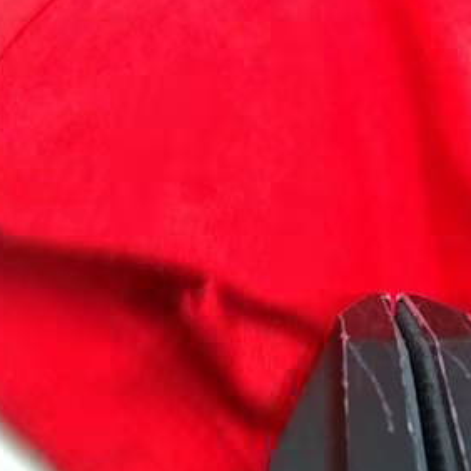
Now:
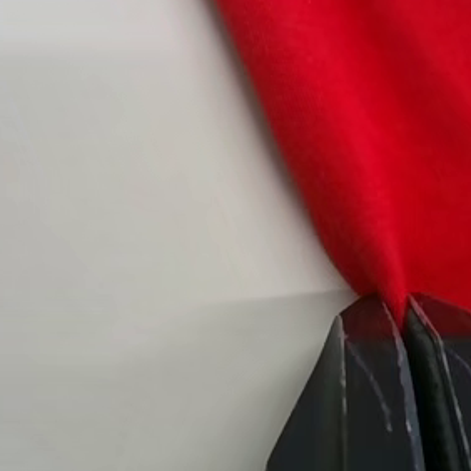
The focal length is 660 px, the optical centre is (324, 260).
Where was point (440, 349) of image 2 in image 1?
on the gripper
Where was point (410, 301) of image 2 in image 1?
on the gripper
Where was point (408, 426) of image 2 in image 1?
on the gripper
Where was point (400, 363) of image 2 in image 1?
on the gripper
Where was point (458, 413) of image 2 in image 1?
on the gripper
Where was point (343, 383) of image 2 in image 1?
on the gripper
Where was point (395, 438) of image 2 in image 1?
on the gripper
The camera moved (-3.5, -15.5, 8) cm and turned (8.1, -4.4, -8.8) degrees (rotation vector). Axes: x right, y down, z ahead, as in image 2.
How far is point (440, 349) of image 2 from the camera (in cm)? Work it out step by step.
Match in image 1: it moves with the camera, so can't triangulate
Estimated depth ≈ 7.2 cm
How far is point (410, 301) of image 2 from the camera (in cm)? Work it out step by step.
Match in image 1: it moves with the camera, so can't triangulate
Estimated depth ≈ 8.6 cm
